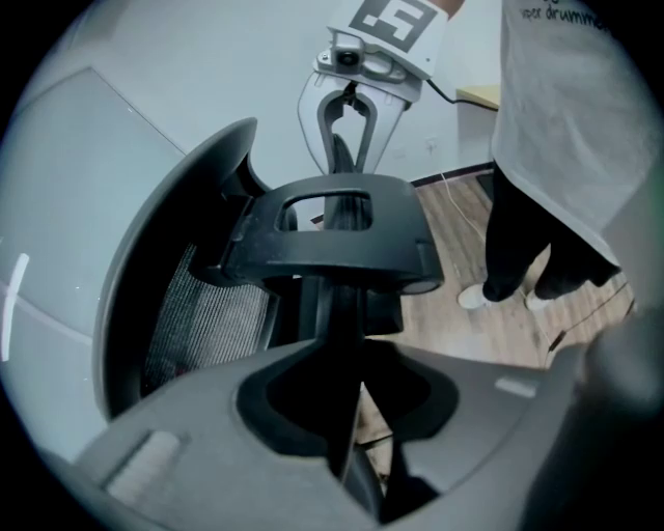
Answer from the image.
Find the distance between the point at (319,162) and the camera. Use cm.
14.5 centimeters
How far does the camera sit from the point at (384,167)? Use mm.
1174 millimeters
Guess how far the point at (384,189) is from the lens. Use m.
0.098 meters
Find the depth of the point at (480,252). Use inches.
33.4 inches
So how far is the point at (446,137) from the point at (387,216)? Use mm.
1520 millimeters
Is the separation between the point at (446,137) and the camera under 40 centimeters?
no
